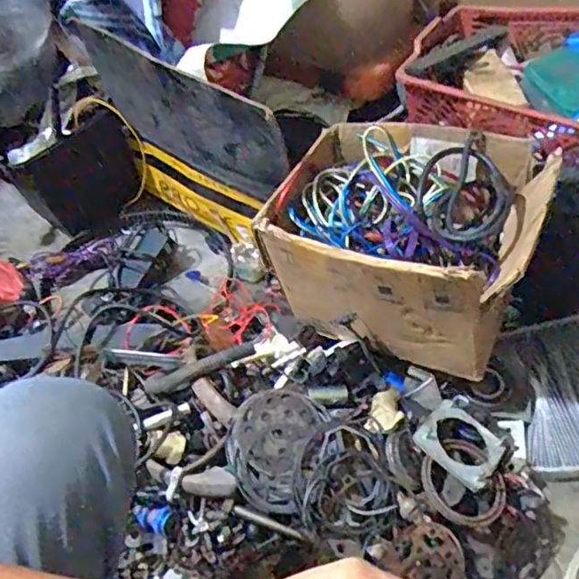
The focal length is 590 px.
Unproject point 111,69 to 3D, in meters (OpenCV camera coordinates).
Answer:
(-0.295, -0.364, 0.972)

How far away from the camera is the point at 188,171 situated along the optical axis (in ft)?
3.148

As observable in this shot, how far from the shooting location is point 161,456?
2.242 feet

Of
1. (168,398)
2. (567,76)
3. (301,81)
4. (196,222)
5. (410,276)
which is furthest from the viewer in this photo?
(196,222)

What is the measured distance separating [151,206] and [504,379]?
0.657 m

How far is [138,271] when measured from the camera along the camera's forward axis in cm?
96.4

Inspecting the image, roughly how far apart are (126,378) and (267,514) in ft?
0.853

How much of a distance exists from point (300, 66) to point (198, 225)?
1.068 ft

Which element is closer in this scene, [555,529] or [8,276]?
[555,529]

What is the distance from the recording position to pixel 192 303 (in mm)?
967

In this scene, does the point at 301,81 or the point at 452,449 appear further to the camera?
the point at 301,81

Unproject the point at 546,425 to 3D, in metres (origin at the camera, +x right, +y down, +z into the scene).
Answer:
(0.332, 0.175, 0.759)

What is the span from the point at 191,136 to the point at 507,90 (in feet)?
1.471

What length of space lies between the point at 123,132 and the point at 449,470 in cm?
77.0

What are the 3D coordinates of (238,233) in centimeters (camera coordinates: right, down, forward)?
(-8.8, -9.5, 100.2)

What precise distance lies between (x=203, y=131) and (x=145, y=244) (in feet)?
0.804

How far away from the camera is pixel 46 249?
1.019 metres

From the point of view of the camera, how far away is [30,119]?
0.987m

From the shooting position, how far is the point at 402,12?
93.0 cm

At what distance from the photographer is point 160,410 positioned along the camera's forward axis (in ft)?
2.358

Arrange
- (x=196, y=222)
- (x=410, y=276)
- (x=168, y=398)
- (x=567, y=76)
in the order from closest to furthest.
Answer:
(x=410, y=276)
(x=168, y=398)
(x=567, y=76)
(x=196, y=222)

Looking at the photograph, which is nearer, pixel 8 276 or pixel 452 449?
pixel 452 449

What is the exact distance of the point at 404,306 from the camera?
2.234 ft
